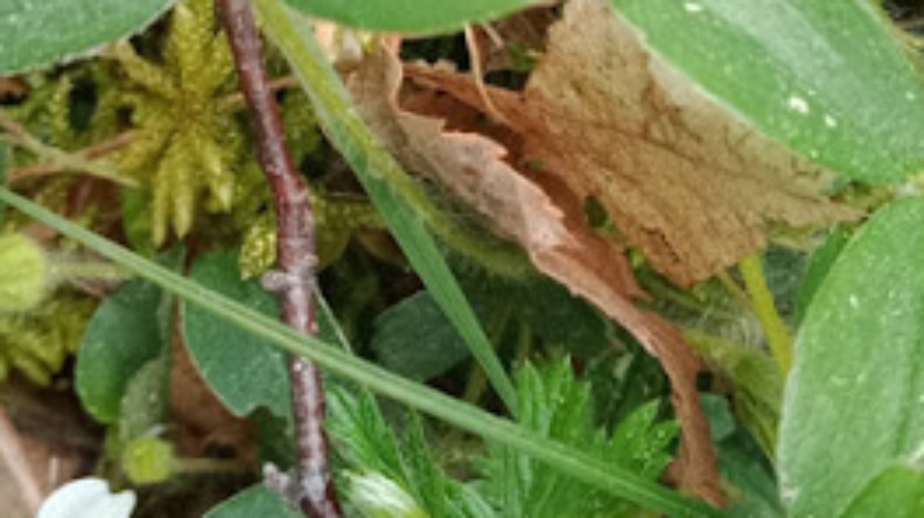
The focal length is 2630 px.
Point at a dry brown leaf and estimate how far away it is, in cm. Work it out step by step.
Position in the image: (526, 215)
Opposite edges: (376, 50), (719, 495)
Apparent span = √((719 − 376)² + (495 − 50)²) = 562 px
Real span ≈ 3.8 cm
Distance = focal length × real span / apparent span = 2630 × 3.8 / 562 = 17.8 cm
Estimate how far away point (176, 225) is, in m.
0.187
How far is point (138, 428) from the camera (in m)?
0.188
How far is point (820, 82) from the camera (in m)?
0.150
